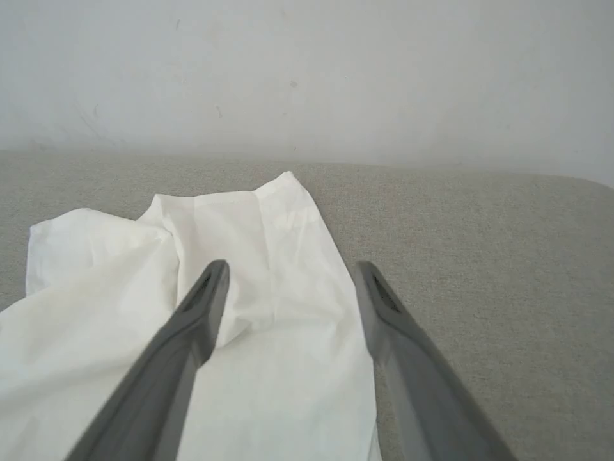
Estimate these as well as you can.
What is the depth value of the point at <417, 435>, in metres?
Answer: 0.06 metres from the camera.
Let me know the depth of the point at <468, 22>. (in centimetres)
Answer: 37 centimetres or so.
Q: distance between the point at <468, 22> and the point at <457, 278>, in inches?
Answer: ~12 inches
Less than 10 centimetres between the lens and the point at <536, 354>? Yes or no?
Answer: No.
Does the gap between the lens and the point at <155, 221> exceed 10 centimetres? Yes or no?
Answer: Yes.
